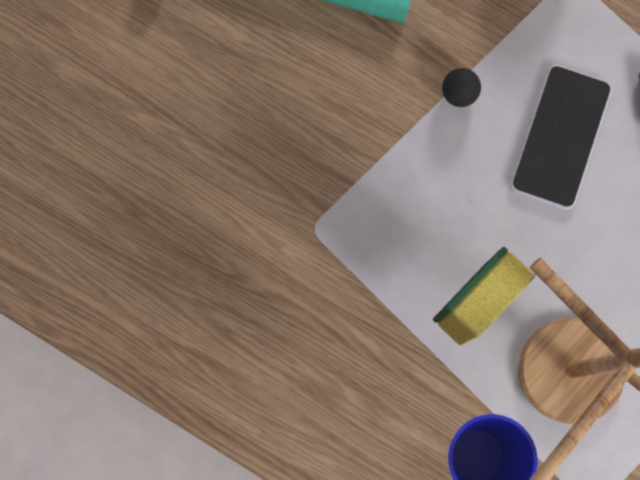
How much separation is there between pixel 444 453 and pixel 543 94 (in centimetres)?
37.8

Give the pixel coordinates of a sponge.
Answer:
(484, 297)

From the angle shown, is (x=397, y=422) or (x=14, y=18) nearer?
(x=397, y=422)

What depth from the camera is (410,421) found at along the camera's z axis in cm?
103.2

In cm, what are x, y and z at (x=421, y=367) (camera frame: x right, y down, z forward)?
(10.1, 12.6, 104.1)

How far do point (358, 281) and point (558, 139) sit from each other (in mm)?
251

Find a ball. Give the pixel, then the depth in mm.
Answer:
[461, 87], 1048 mm

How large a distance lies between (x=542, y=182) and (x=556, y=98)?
90 mm

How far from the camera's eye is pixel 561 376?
1024 mm

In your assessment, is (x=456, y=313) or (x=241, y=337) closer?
(x=456, y=313)

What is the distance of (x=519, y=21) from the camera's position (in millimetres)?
1101

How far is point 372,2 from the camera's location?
1.079 meters

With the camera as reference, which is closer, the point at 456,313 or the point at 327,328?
the point at 456,313

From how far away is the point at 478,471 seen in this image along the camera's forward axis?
0.858 m

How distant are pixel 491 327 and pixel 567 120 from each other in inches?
8.92

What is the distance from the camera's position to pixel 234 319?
3.442 feet

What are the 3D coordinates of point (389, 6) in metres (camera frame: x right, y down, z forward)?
(0.071, -0.240, 1.078)

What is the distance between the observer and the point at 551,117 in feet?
3.523

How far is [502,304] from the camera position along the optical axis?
866 millimetres
